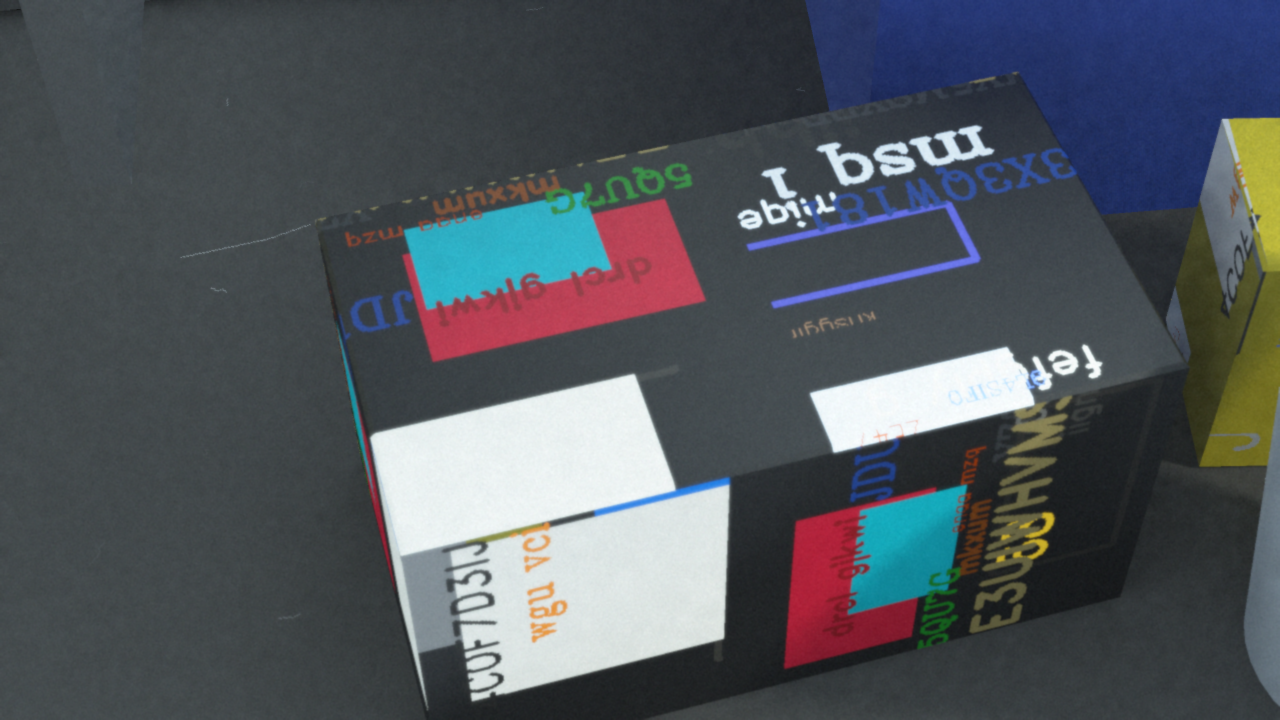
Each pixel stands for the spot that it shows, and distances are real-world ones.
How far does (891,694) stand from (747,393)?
74 millimetres

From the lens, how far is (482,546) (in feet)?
1.034

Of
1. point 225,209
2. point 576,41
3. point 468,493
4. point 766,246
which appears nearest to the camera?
point 468,493

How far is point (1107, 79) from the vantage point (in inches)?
16.27

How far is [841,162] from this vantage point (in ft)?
1.181

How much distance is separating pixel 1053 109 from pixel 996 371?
0.105m

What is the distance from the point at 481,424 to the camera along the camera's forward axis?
1.067ft

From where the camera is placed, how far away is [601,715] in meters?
0.363

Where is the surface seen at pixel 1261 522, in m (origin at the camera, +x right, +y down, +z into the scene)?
(0.104, 0.027, 0.354)

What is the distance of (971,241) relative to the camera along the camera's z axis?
34.8 cm

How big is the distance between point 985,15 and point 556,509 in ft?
0.467

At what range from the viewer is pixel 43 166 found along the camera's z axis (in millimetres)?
457

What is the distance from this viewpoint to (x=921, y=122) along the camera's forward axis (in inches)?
14.40

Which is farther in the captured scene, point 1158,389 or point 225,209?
point 225,209

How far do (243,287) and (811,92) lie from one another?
5.20 inches

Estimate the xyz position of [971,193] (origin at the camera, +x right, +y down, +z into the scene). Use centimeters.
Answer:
(5.6, -2.8, 35.5)

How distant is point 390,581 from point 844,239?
108 millimetres

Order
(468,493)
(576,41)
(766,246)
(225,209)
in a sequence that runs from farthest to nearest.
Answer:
1. (576,41)
2. (225,209)
3. (766,246)
4. (468,493)

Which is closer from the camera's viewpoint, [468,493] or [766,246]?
[468,493]

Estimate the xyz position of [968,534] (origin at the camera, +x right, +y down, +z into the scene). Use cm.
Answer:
(5.5, 2.9, 35.2)

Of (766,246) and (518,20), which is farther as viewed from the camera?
(518,20)

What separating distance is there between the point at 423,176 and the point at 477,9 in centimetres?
5.4

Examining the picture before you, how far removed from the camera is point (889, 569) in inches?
13.90
